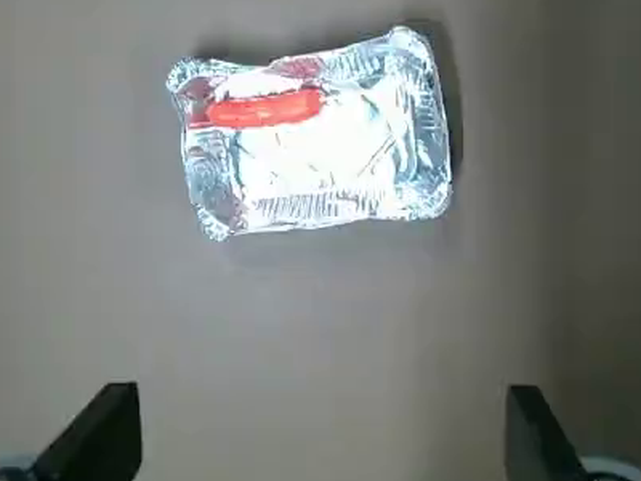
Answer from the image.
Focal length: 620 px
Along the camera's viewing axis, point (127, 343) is 0.636 meters out.
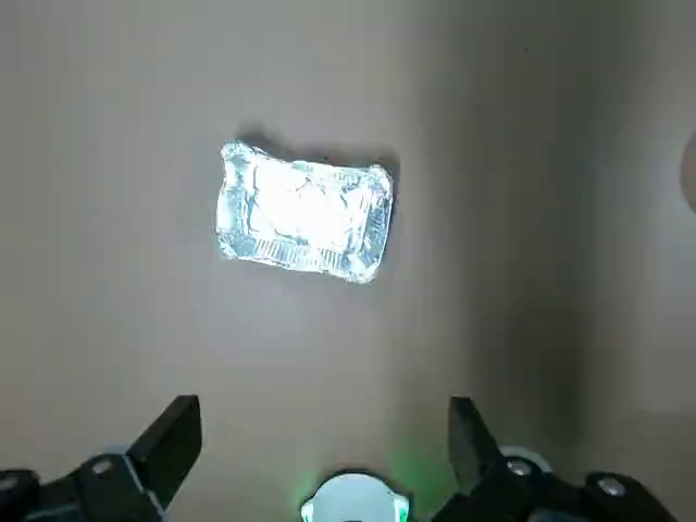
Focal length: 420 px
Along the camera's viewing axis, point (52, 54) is 0.544 meters out.
